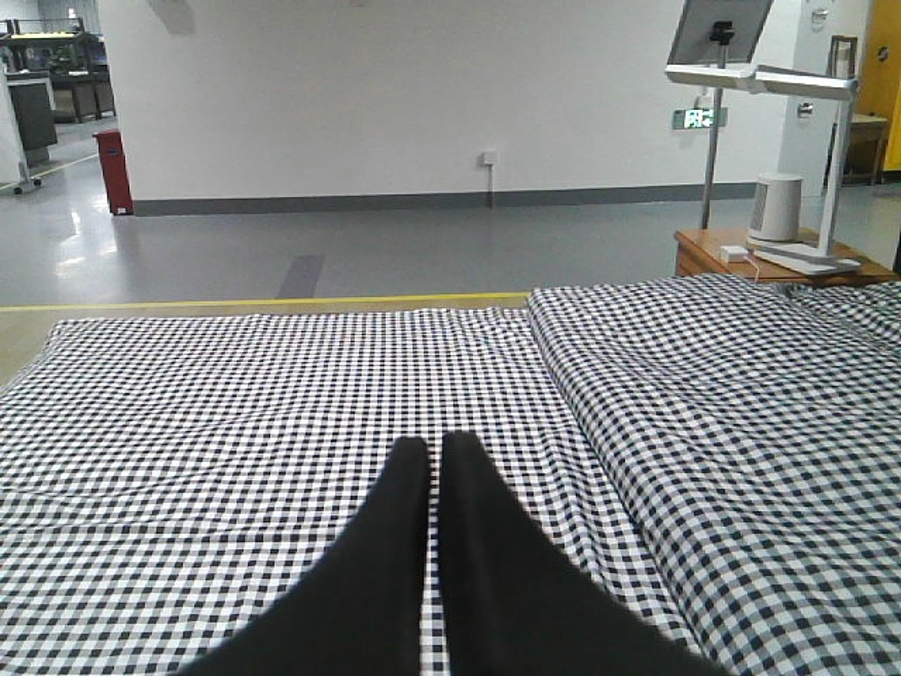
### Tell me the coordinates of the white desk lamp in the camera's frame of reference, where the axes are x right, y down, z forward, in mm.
(704, -505, 1528)

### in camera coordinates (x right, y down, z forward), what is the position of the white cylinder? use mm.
(919, -276, 1887)

